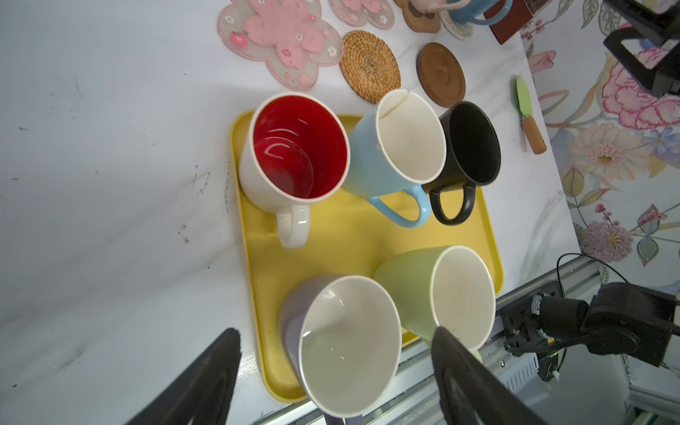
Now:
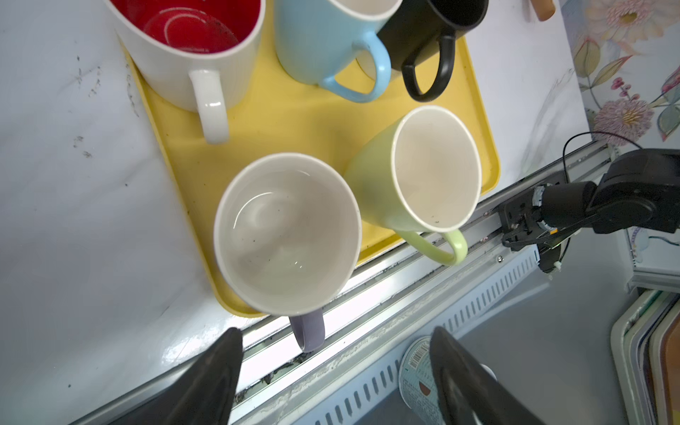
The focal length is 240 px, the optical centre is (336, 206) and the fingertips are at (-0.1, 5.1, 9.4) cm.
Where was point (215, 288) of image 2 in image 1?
[263, 366]
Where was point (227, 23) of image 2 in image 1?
[311, 160]
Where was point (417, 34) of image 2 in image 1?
[445, 177]
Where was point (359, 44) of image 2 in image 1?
[408, 191]
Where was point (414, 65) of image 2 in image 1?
[439, 193]
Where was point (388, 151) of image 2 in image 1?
[428, 280]
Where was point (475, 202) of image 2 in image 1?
[491, 325]
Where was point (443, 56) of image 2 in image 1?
[466, 197]
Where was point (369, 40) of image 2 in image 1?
[416, 191]
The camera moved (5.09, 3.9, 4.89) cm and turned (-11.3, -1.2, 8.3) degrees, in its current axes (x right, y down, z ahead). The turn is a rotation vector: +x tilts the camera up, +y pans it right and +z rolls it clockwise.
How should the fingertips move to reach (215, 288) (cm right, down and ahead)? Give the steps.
Same point in image 1: (263, 366)
Lens distortion: small
With the camera's turn undone = (263, 366) rotated by (11.3, 1.2, -8.3) degrees = (294, 312)
Disparity in x = 294 - 215 = 79 px
Pixels from centre = 294 - 336 = -42 px
Depth = (focal length * move right - pixels from centre * move ahead) / disparity = (240 * 5.09 - (-42) * 4.89) / 79 = (1221.6 - (-205.38)) / 79 = 1426.98 / 79 = 18.1 cm
Right of the camera ~ -9.2 cm
Down from the camera ~ 5.8 cm
Offset = (right, down, depth) - fingertips = (-9.2, 5.8, 18.1) - (-0.1, 5.1, 9.4) = (-9.1, 0.7, 8.7) cm
Between the fingers? no
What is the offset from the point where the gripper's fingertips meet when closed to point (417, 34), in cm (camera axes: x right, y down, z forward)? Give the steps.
Same point in image 1: (445, 177)
Lens distortion: small, but non-square pixels can throw off triangulation
Depth by eye ~ 20.2 cm
Right of the camera ~ 6.9 cm
Down from the camera ~ -13.6 cm
Offset = (right, down, depth) - fingertips = (6.9, -13.6, 20.2) - (-0.1, 5.1, 9.4) = (7.0, -18.7, 10.8) cm
Between the fingers? no
